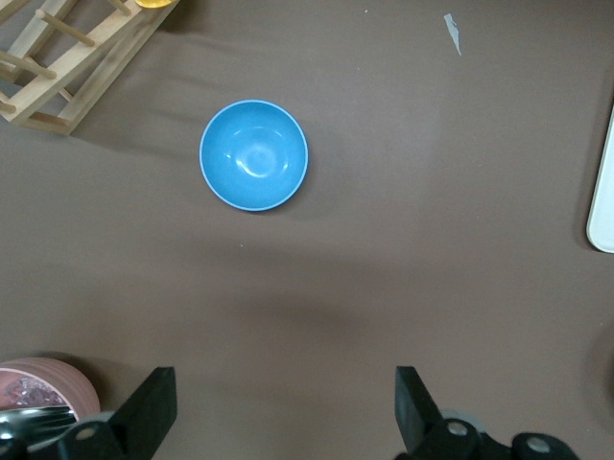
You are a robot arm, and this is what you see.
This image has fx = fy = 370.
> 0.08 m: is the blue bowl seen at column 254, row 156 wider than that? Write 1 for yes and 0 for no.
1
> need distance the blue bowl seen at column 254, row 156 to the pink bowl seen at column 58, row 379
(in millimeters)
Somewhere around 396 mm.
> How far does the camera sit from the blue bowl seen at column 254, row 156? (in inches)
It's about 19.5 in away.
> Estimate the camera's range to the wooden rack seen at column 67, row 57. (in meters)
Maybe 0.430 m.
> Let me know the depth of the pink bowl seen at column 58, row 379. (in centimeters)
The depth is 49.1 cm.
